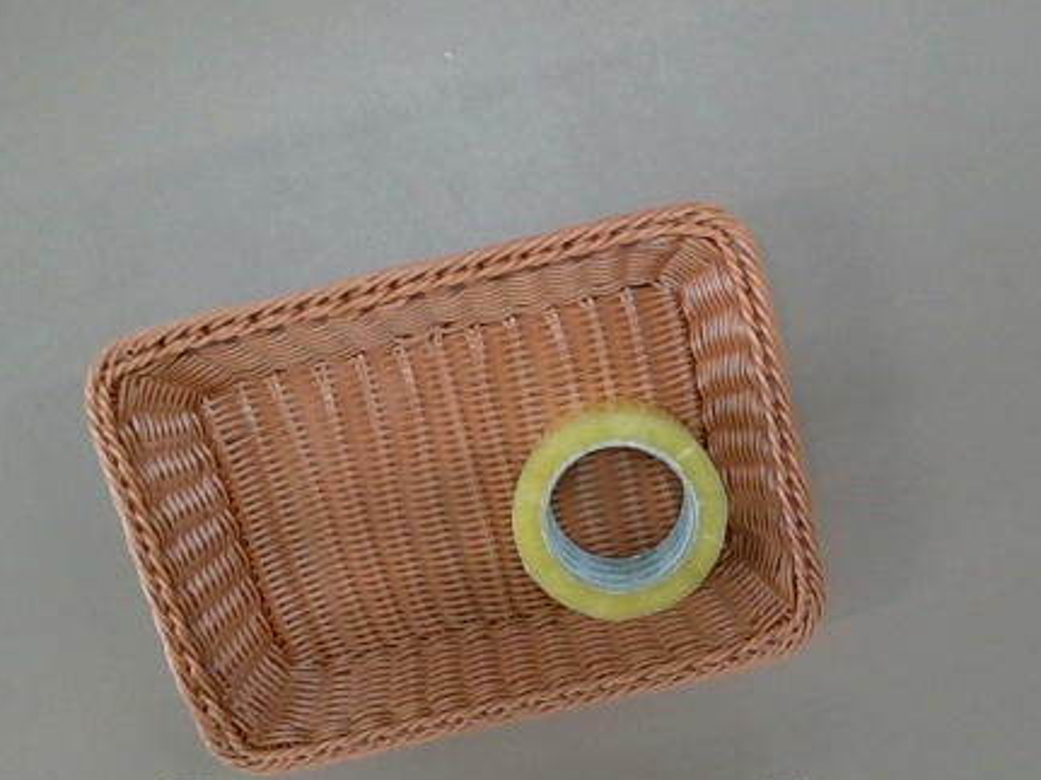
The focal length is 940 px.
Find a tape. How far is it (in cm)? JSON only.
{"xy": [592, 585], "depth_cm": 50.8}
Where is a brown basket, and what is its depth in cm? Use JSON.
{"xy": [312, 452], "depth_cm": 53.3}
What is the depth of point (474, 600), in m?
0.556
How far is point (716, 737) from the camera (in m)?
0.576
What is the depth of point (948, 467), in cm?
54.8
